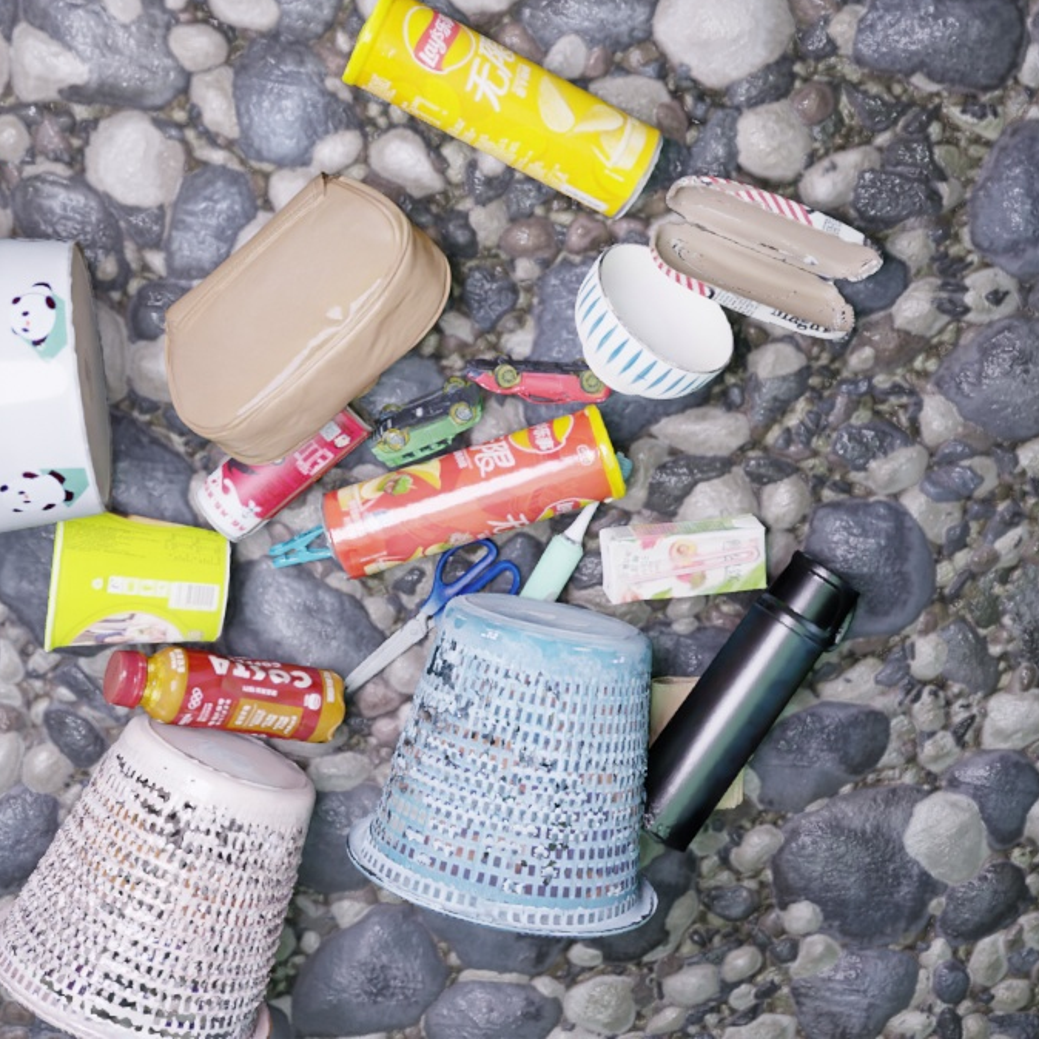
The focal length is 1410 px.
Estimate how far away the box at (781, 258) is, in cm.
100.6
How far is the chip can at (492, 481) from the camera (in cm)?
103.4
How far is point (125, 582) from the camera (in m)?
0.97
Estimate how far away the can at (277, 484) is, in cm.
103.0
